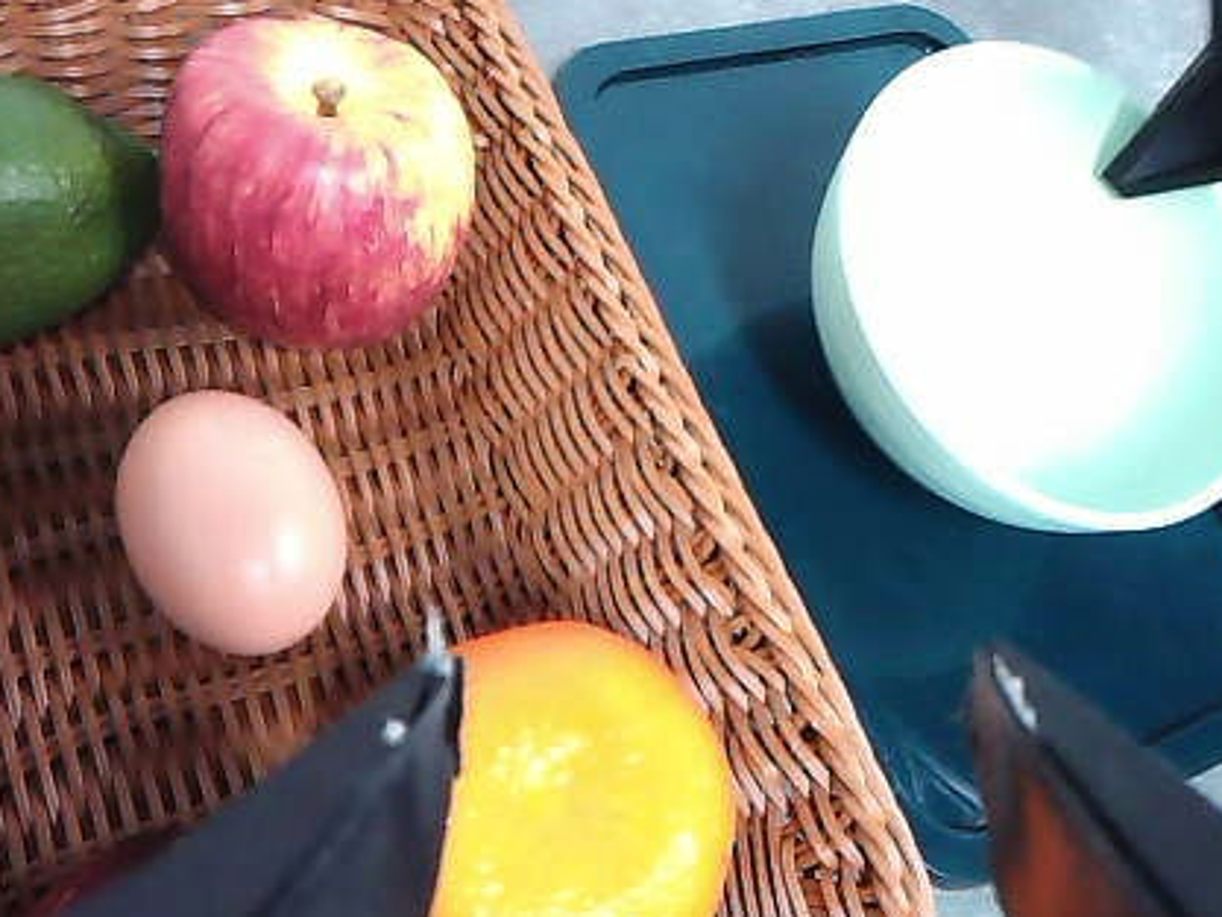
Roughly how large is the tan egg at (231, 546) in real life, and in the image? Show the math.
Actual span ≈ 5.6 cm
Endpoints: (231, 394), (231, 651)
Span in pixels = 651 − 394 = 257 px
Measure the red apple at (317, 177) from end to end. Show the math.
Actual span ≈ 7.6 cm
Endpoints: (317, 19), (317, 344)
Span in pixels = 344 − 19 = 325 px
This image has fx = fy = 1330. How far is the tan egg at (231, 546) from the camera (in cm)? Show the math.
Depth = focal length × actual span ÷ span in pixels = 1330 × 5.6 ÷ 257 = 29.0 cm
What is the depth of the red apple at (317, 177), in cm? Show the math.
Depth = focal length × actual span ÷ span in pixels = 1330 × 7.6 ÷ 325 = 31.1 cm
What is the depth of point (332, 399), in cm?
33.8
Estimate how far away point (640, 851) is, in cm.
25.0
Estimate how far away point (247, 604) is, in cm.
27.3
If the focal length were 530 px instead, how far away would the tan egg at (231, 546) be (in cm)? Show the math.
Depth = focal length × actual span ÷ span in pixels = 530 × 5.6 ÷ 257 = 11.5 cm
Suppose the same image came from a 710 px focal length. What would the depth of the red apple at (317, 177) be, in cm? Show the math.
Depth = focal length × actual span ÷ span in pixels = 710 × 7.6 ÷ 325 = 16.6 cm
